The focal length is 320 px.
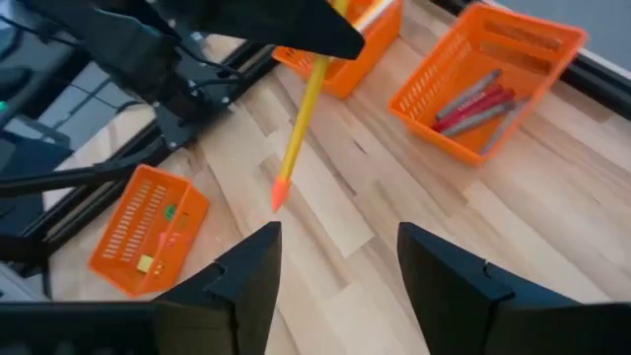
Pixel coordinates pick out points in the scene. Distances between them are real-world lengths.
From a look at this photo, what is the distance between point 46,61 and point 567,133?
36.45 inches

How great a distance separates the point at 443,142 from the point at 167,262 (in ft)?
1.159

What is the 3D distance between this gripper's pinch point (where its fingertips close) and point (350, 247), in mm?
250

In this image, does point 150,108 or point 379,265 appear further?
point 150,108

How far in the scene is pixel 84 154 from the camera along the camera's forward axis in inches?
23.95

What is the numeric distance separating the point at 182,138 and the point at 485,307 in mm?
488

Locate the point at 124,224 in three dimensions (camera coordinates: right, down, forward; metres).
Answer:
(-0.260, 0.063, 0.440)

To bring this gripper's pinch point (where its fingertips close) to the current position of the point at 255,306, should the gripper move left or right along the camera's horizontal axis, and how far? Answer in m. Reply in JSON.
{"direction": "left", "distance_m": 0.024}

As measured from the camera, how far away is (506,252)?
0.961 ft

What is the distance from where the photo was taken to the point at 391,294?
0.317 metres

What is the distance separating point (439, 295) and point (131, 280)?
1.457 feet

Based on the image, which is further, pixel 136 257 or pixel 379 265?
pixel 136 257

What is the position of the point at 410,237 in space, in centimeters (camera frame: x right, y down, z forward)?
(2.9, 1.7, 9.4)

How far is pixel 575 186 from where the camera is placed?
0.291 metres

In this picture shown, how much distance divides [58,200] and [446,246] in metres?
0.674

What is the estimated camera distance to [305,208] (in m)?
0.390

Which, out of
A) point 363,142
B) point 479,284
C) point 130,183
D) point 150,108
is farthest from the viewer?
point 150,108

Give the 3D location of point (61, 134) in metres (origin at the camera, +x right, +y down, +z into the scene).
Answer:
(-0.568, -0.100, 0.715)

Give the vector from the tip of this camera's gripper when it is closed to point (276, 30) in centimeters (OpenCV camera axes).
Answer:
(-2.7, -8.6, 3.5)

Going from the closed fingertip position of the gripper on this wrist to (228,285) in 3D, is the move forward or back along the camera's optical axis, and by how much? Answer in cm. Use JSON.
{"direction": "back", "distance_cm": 4.5}

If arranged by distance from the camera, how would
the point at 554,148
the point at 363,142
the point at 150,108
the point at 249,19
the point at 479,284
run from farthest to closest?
the point at 150,108
the point at 363,142
the point at 554,148
the point at 249,19
the point at 479,284

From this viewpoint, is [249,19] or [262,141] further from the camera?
[262,141]

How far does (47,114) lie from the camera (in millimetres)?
731

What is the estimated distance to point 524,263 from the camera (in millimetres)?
285

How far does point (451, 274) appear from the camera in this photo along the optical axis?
0.241 feet

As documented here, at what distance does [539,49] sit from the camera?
1.046ft

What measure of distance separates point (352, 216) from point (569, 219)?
201 millimetres
